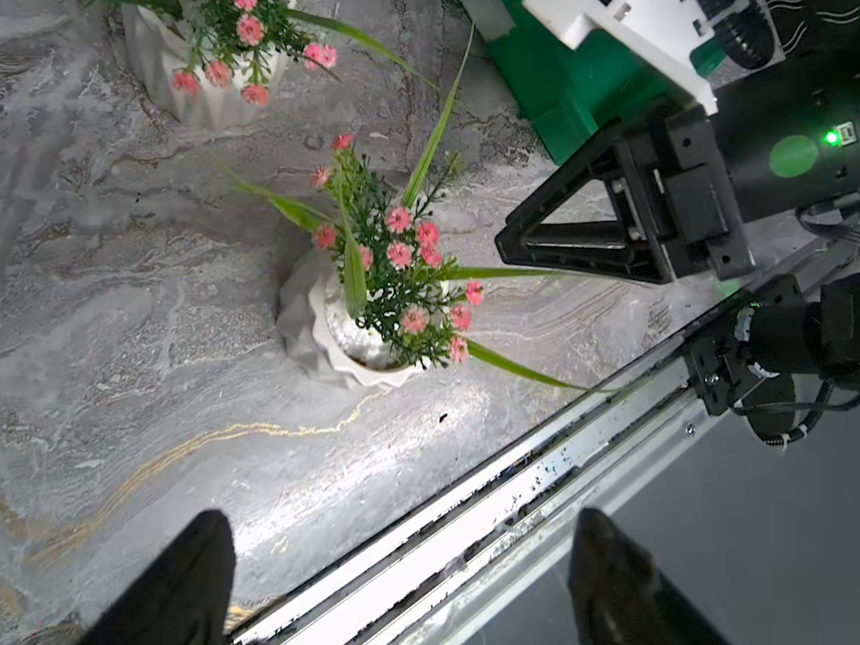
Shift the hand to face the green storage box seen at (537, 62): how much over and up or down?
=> Right: 10.3 cm / up: 4.1 cm.
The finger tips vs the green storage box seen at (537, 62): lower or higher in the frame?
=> Lower.
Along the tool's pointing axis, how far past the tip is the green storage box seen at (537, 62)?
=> 35.1 cm.
